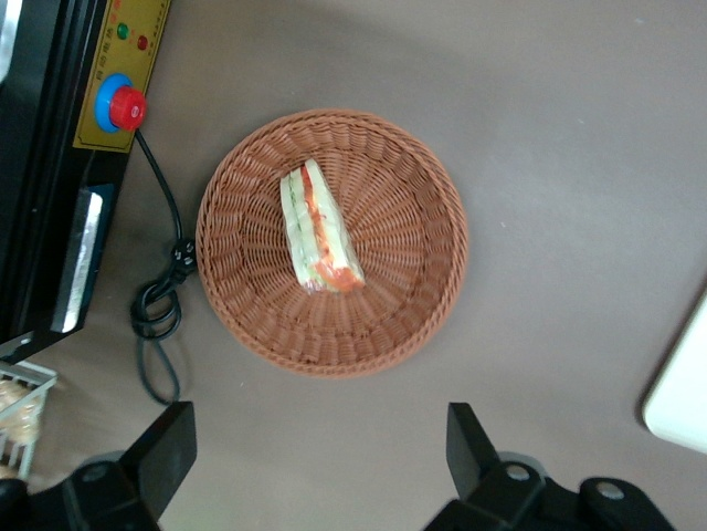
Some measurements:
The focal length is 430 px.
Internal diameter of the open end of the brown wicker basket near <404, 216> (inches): 10.7
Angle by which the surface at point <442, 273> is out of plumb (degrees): 27
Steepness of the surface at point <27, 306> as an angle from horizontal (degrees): 82
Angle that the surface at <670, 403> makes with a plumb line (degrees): 88
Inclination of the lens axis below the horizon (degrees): 78
